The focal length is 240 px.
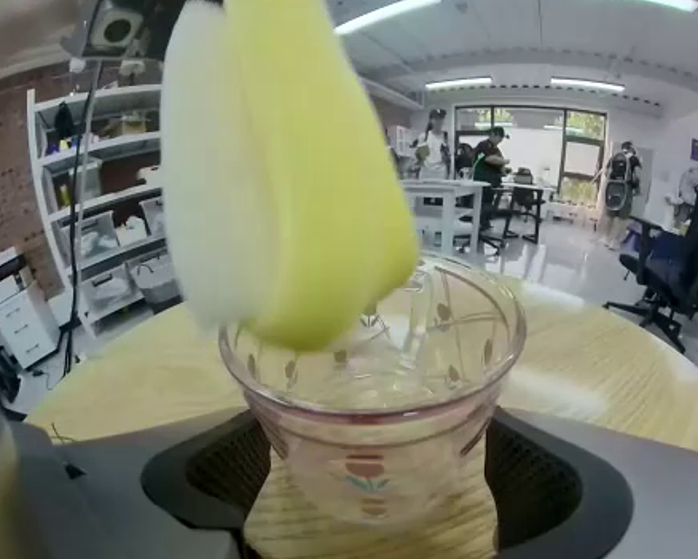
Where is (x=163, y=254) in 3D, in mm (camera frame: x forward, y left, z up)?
(1907, 1652, 234)

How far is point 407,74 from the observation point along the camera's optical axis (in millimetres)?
3344

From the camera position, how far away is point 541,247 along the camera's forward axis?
248.9cm

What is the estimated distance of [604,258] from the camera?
199.7cm

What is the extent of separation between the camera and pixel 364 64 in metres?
3.381

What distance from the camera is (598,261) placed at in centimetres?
194.7

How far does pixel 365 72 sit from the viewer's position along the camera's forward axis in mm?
3646

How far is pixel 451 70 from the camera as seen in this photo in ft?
10.018

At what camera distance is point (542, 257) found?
2.215 metres

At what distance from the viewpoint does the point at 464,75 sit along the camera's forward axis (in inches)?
122.71
